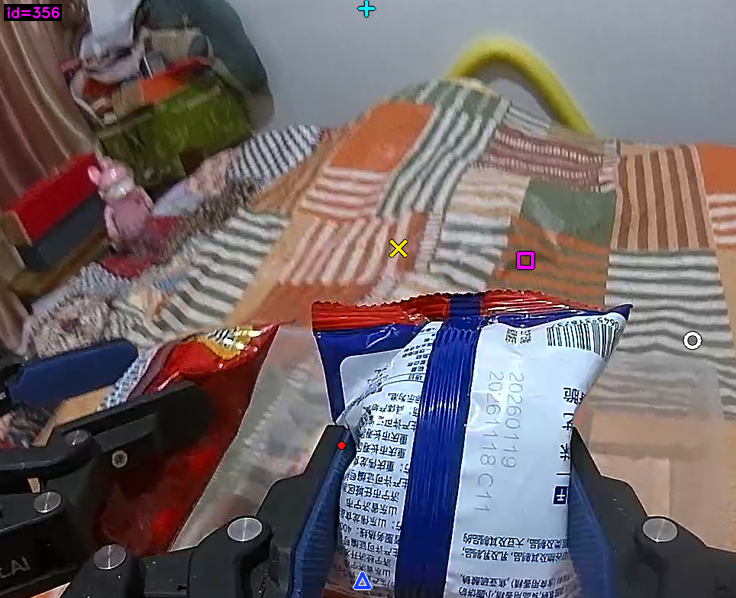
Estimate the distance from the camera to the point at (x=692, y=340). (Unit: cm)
Approximately 32.6 centimetres.

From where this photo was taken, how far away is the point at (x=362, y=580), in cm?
It's 9.4 centimetres away.

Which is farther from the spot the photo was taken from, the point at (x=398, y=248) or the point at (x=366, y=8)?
the point at (x=366, y=8)

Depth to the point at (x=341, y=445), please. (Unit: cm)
About 10.6 centimetres from the camera.

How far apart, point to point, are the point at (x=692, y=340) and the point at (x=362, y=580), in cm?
Roughly 35.9 centimetres in a straight line.

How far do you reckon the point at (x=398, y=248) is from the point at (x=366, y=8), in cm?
Just about 121.9 centimetres.

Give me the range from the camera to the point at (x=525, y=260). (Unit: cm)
It's 47.2 centimetres away.

